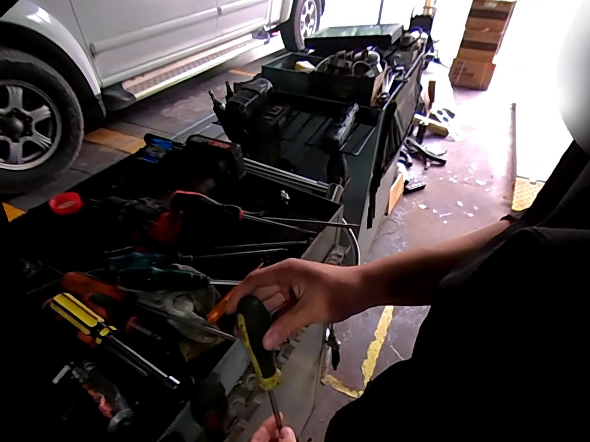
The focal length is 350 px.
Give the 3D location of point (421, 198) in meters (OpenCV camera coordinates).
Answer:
(0.864, -0.155, 2.387)

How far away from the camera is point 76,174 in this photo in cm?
213.5

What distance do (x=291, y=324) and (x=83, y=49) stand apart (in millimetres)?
2349

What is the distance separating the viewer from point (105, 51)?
216.6 centimetres

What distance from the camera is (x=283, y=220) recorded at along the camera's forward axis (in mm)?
561

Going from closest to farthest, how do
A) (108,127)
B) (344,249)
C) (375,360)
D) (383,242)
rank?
(344,249) → (375,360) → (383,242) → (108,127)

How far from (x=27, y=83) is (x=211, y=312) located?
6.748 ft

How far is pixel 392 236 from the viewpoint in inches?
81.19

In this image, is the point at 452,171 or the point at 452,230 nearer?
the point at 452,230

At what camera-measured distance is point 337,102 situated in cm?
97.2

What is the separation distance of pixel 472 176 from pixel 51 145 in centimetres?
277.8

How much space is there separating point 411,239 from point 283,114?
4.601 feet

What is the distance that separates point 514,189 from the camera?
2.41 m

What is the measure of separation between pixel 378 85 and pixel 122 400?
37.94 inches

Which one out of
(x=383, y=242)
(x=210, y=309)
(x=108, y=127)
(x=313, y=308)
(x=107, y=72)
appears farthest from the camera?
(x=108, y=127)

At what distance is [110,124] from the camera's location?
2.53 metres

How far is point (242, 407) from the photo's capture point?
419mm

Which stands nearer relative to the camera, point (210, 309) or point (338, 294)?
point (338, 294)

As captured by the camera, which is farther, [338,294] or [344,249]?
[344,249]

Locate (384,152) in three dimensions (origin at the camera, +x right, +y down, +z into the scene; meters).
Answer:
(0.281, -0.216, 1.096)

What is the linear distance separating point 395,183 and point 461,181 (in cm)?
76.9

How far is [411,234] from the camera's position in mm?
2105

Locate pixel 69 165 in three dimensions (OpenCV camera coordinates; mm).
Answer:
(-1352, -334, 2100)
